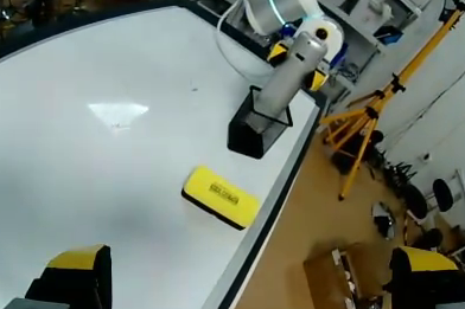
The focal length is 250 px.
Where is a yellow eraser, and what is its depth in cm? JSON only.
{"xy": [236, 207], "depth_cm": 35.1}
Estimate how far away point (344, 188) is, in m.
1.79
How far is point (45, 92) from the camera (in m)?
0.31
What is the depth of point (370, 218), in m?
1.83
